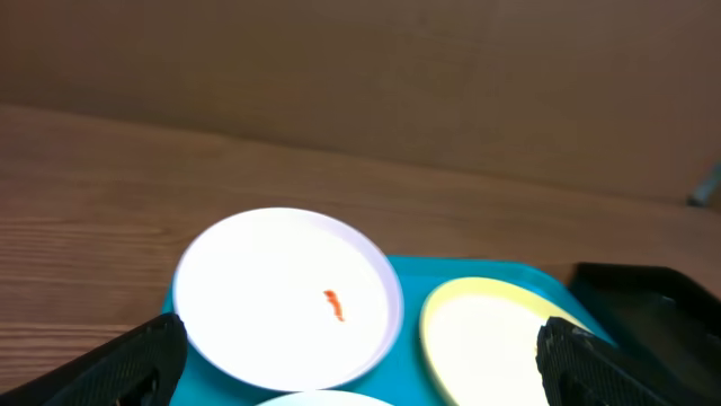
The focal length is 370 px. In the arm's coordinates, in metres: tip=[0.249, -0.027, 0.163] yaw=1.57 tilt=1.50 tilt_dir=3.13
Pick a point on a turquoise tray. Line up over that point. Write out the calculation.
Turquoise tray: at (397, 382)
Spot straight below the gripper: below the image
Gap right in the image ≈ 0.071 m
Gap up in the image ≈ 0.109 m
Image right, in the arm's axes = (cos(yaw), sin(yaw)) = (cos(1.57), sin(1.57)) = (0.001, 1.000)
Image up, in the arm's axes = (-sin(yaw), cos(yaw)) = (-1.000, 0.001)
Move = gap right · image right + gap up · image up = 0.071 · (0.001, 1.000) + 0.109 · (-1.000, 0.001) = (-0.109, 0.071) m
Goal = tip + move = (0.249, -0.027) + (-0.109, 0.071) = (0.140, 0.044) m
Distance to move = √((-0.109)² + 0.071²) = 0.130 m
Lined up to begin with (within 0.02 m)? 0.130 ≥ 0.02, so no
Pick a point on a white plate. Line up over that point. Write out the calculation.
White plate: at (261, 265)
Spot straight below the gripper: below the image
Gap right in the image ≈ -0.055 m
Gap up in the image ≈ 0.195 m
Image right, in the arm's axes = (cos(yaw), sin(yaw)) = (cos(1.57), sin(1.57)) = (0.001, 1.000)
Image up, in the arm's axes = (-sin(yaw), cos(yaw)) = (-1.000, 0.001)
Move = gap right · image right + gap up · image up = -0.055 · (0.001, 1.000) + 0.195 · (-1.000, 0.001) = (-0.195, -0.055) m
Goal = tip + move = (0.249, -0.027) + (-0.195, -0.055) = (0.054, -0.082) m
Distance to move = √((-0.195)² + (-0.055)²) = 0.203 m
Lined up to begin with (within 0.02 m)? 0.203 ≥ 0.02, so no
